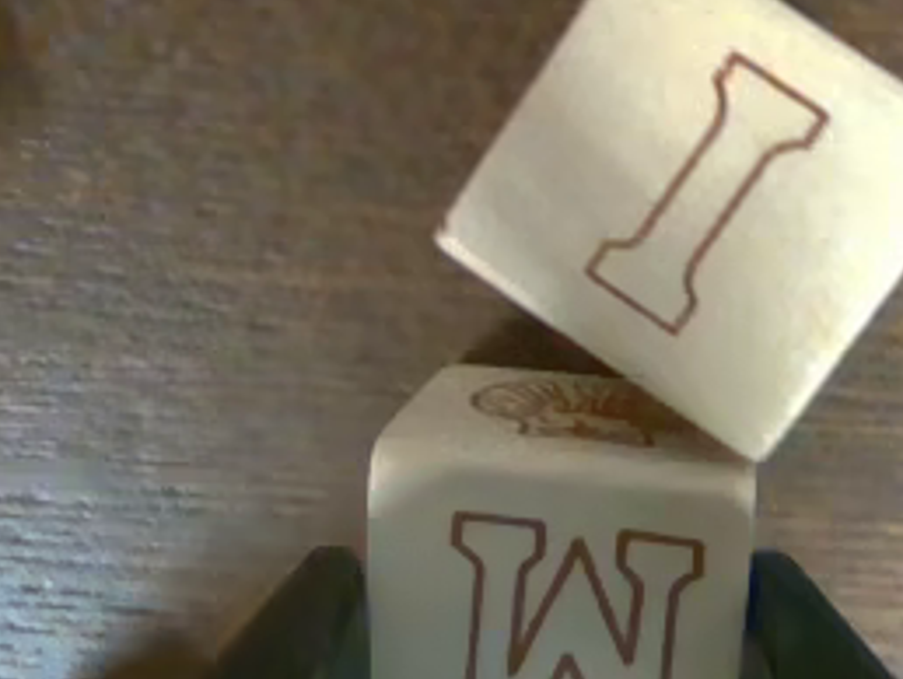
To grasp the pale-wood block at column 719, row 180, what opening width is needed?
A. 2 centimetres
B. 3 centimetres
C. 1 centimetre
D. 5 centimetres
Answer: B.
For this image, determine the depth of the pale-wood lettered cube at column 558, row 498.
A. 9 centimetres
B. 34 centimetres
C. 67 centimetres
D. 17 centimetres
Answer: A.
